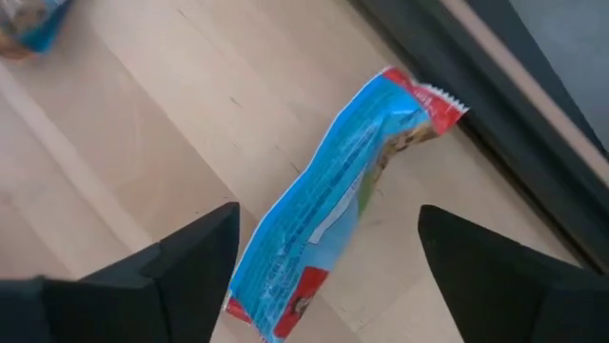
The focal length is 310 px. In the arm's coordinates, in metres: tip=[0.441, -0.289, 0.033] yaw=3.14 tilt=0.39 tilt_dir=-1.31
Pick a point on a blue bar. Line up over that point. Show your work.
Blue bar: at (333, 200)
Where the gripper would land: (334, 217)
Gap right in the image ≈ -0.001 m
Gap up in the image ≈ 0.006 m
Image right, in the arm's axes = (cos(yaw), sin(yaw)) = (cos(3.14), sin(3.14)) = (-1.000, 0.002)
Image up, in the arm's axes = (-sin(yaw), cos(yaw)) = (-0.002, -1.000)
Move = gap right × image right + gap up × image up = -0.001 × (-1.000, 0.002) + 0.006 × (-0.002, -1.000) = (0.001, -0.006) m
Target = tip + move = (0.441, -0.289) + (0.001, -0.006) = (0.442, -0.295) m
Length of the move = √(0.001² + (-0.006)²) = 0.006 m
Lined up before moving (within 0.02 m)? 0.006 < 0.02, so yes
